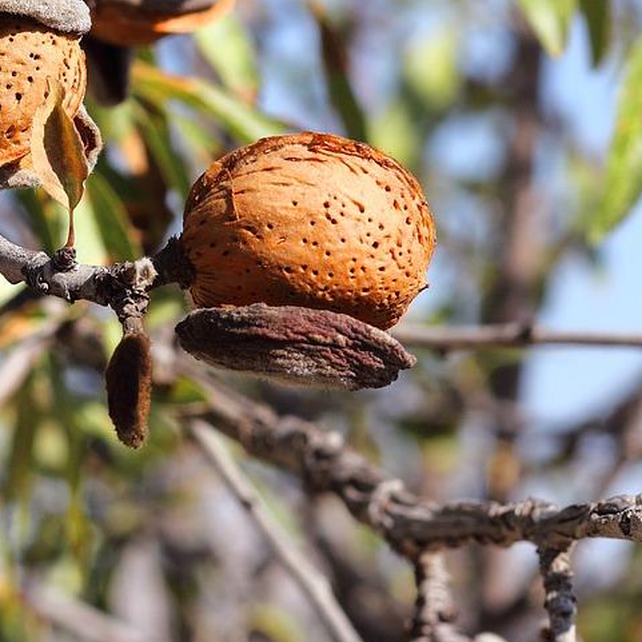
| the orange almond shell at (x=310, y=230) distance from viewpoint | 282 mm. |
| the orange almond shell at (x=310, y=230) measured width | 21 mm. |
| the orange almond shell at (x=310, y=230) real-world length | 31 mm. |
